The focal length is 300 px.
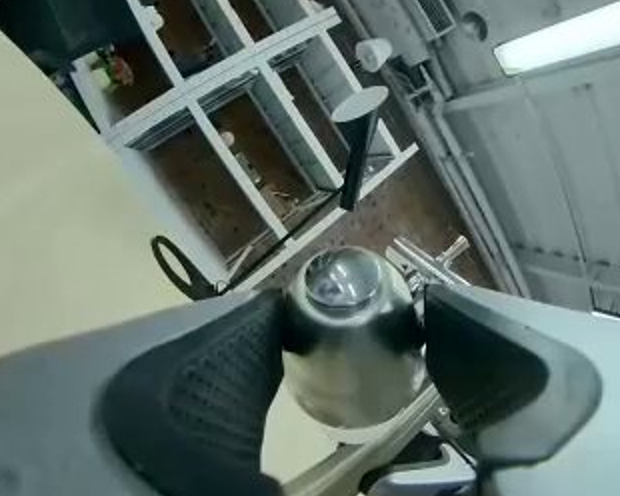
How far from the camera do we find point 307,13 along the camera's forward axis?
4.306ft

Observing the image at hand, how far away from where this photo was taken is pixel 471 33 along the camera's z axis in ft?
4.028

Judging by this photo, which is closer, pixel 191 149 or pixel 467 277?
pixel 191 149

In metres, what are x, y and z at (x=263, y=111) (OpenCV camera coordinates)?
(-0.344, -0.917, 1.918)

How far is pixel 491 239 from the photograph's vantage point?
8.482 feet

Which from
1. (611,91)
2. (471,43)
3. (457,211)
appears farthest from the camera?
(457,211)

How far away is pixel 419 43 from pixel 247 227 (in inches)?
71.06

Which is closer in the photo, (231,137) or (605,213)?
(231,137)

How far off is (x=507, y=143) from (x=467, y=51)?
84.3 centimetres

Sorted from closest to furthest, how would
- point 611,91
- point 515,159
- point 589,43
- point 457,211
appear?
point 589,43 → point 611,91 → point 515,159 → point 457,211

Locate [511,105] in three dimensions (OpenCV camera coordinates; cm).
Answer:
(148.5, -96.9, 174.3)

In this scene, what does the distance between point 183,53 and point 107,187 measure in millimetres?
1118

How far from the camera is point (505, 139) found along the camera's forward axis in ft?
6.683

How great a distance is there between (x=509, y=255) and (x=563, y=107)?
1503 millimetres

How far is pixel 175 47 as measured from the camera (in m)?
1.637

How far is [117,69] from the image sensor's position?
1287 millimetres

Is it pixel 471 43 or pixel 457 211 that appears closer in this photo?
pixel 471 43

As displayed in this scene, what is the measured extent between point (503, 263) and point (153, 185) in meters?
3.003

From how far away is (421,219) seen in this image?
2630 mm

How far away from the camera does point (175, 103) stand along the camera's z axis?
4.085 feet

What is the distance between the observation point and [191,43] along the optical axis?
1658 mm

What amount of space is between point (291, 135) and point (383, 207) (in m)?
1.078

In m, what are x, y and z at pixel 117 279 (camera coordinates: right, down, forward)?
(-0.252, 0.053, 0.385)
